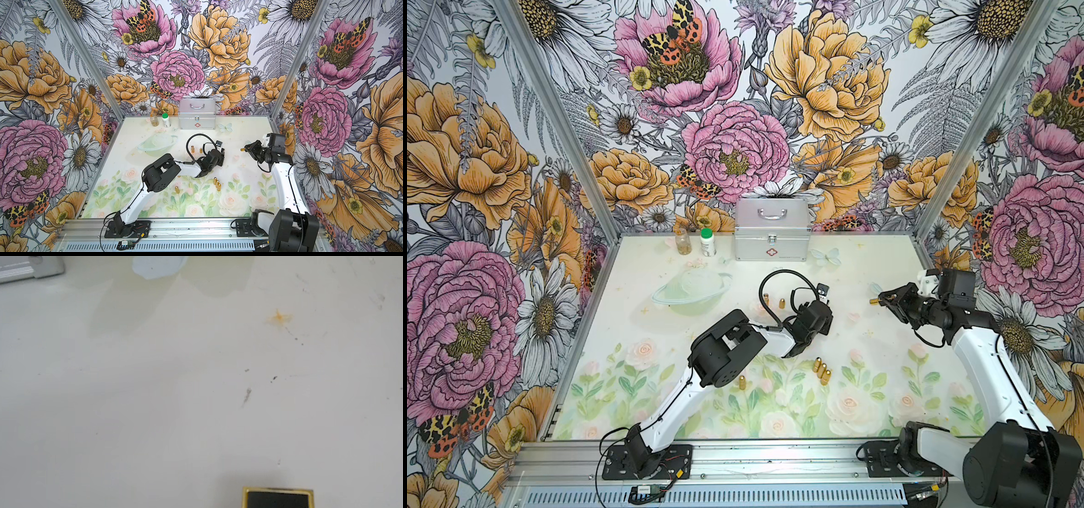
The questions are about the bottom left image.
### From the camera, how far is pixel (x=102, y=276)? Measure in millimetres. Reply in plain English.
The camera is 219 millimeters from pixel (x=102, y=276).

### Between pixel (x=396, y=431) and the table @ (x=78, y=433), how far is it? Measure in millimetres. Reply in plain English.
It's about 141 millimeters.

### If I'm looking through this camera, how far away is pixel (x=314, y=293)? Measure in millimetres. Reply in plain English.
198 millimeters or so.

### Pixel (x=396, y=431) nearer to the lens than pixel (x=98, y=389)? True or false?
True

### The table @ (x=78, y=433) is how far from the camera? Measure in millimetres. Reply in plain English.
Estimated at 144 millimeters.

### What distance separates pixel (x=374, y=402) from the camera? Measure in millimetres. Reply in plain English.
It's roughly 139 millimeters from the lens.

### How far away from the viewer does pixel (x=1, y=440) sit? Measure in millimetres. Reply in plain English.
Roughly 145 millimeters.

